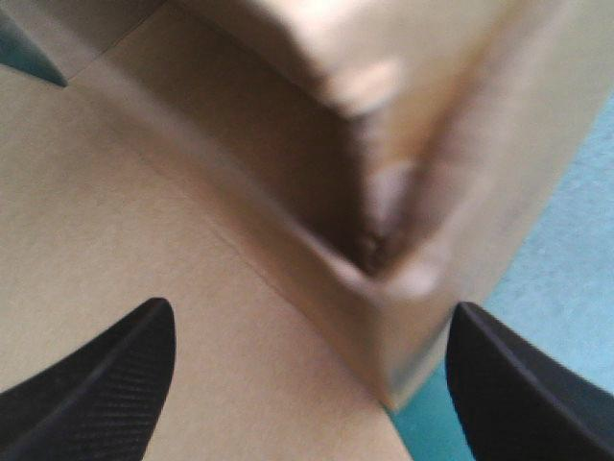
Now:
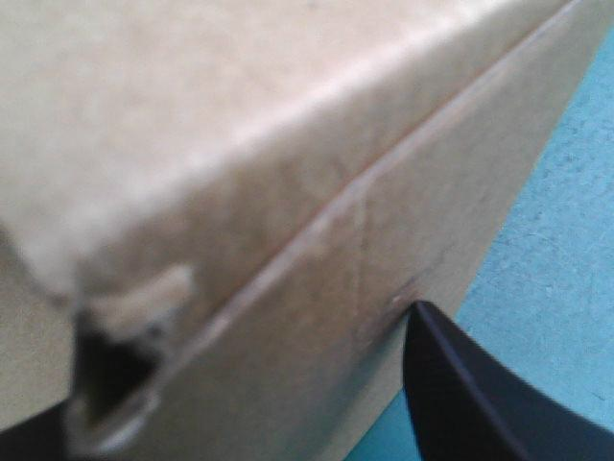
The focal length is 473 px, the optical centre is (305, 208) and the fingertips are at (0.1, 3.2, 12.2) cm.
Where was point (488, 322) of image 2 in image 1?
[560, 239]
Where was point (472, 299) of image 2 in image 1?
[544, 217]
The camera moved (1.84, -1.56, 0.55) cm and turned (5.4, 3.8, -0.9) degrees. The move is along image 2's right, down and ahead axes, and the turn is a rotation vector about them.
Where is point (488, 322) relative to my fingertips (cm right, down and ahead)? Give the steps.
Same point in image 1: (560, 239)
Lens distortion: small
Without the rotation = (560, 239) rotated by (-5.4, -3.8, 0.9) degrees = (522, 286)
Shift in y = 286 - 322 = -36 px
Pixels from centre = 286 - 208 = 78 px
Depth = (focal length * move down - pixels from centre * move ahead) / shift = (473 * (-1.56) - 78 * 0.55) / (-36) = (-737.88 - 42.9) / (-36) = -780.78 / (-36) = 21.7 cm
Right of the camera = (x - centre x) * depth / focal length = (488 - 305) * 21.7 / 473 = 8.4 cm
Down from the camera = (y - centre y) * depth / focal length = (322 - 208) * 21.7 / 473 = 5.2 cm
Offset = (right, down, depth) - fingertips = (8.4, 5.2, 21.7) - (0.1, 3.2, 12.2) = (8.3, 2.0, 9.5) cm
Would the fingertips close on that exact spot? no
